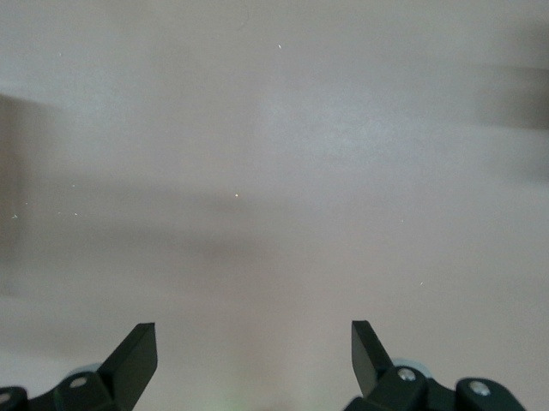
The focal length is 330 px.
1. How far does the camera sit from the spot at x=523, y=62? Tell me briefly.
Estimated at 22.5 inches.
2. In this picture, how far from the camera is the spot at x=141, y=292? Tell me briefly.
Roughly 25.9 inches from the viewpoint.
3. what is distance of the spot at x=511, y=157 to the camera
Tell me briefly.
Looks like 23.4 inches.
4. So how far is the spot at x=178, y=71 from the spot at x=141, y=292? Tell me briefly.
Approximately 16.9 inches.
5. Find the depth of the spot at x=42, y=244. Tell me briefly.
25.5 inches from the camera.
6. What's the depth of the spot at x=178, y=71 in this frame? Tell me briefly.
Roughly 23.3 inches.
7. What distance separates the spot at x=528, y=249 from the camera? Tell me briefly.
24.4 inches.
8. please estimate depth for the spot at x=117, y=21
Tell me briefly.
Roughly 22.9 inches.
